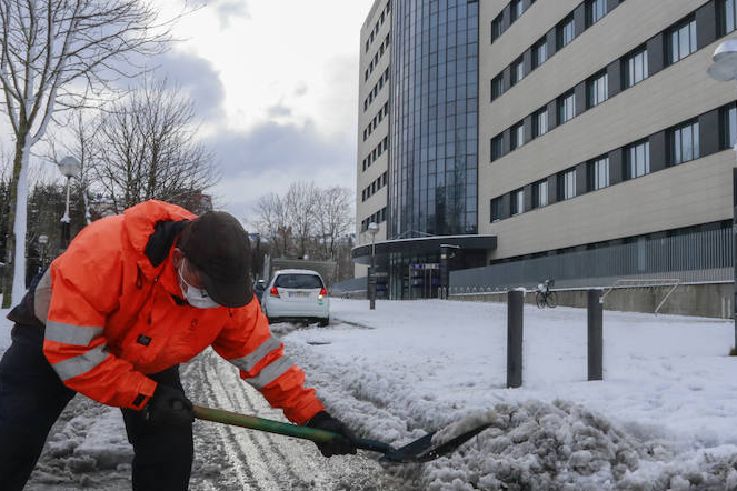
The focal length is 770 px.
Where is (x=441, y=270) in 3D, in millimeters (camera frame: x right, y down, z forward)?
(4813, 1580, 48436)

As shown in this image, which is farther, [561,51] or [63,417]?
[561,51]

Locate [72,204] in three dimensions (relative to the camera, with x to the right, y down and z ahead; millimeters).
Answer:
(-13810, -1946, 38837)

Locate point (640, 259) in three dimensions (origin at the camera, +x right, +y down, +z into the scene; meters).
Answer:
(9.06, 0.46, 24.41)

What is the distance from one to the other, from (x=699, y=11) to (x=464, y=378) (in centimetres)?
2022

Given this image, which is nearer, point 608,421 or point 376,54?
point 608,421

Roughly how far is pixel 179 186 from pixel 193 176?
36.8 inches

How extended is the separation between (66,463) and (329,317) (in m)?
16.0

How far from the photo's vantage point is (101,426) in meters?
6.05

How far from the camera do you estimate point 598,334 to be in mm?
7002

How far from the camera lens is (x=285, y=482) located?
454 cm

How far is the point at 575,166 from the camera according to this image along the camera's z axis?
31.9 metres

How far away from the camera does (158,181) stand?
90.5 feet

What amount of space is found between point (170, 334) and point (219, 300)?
0.33 m

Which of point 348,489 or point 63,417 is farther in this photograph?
point 63,417

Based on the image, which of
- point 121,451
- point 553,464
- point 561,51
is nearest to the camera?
point 553,464

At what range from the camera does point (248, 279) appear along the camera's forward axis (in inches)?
115

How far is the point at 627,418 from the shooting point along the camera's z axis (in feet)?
16.6

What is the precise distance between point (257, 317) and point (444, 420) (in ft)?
9.24

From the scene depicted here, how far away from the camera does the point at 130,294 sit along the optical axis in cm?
292

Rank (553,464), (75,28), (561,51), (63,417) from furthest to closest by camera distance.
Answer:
(561,51), (75,28), (63,417), (553,464)

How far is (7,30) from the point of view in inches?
788

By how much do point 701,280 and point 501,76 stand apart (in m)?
23.5
